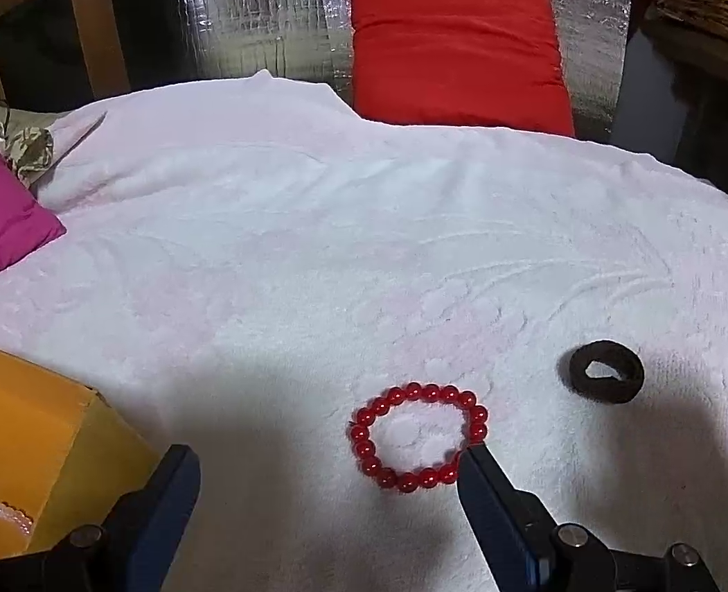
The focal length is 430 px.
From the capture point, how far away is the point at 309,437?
194 mm

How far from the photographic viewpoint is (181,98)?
1.713 feet

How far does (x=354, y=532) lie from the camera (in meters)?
0.16

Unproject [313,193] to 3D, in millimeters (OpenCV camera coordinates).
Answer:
(-47, -97, 395)

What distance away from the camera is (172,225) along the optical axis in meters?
0.37

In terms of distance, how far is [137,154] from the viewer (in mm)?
472

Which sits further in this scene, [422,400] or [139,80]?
[139,80]

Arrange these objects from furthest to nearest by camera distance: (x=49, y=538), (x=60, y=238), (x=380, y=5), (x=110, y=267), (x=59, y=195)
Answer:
(x=380, y=5) > (x=59, y=195) > (x=60, y=238) > (x=110, y=267) > (x=49, y=538)

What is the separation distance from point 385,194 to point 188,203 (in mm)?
201

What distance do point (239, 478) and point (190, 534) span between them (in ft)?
0.12

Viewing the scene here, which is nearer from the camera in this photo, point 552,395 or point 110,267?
point 552,395

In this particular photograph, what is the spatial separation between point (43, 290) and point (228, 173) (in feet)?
0.80

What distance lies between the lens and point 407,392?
0.21 m

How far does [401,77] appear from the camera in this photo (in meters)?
0.66

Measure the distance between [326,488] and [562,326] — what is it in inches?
6.70

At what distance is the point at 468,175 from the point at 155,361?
0.34 m

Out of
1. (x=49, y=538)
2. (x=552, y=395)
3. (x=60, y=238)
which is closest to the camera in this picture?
(x=49, y=538)

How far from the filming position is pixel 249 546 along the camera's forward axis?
15.2 cm

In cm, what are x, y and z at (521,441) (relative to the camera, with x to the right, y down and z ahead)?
(7.8, 6.8, 18.7)

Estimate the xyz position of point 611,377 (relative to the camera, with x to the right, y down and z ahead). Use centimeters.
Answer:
(14.1, 4.2, 20.9)

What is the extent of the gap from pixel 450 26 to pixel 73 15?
2.402ft

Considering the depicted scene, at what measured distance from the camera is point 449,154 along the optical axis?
468 millimetres

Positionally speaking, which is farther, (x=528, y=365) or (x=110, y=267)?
(x=110, y=267)
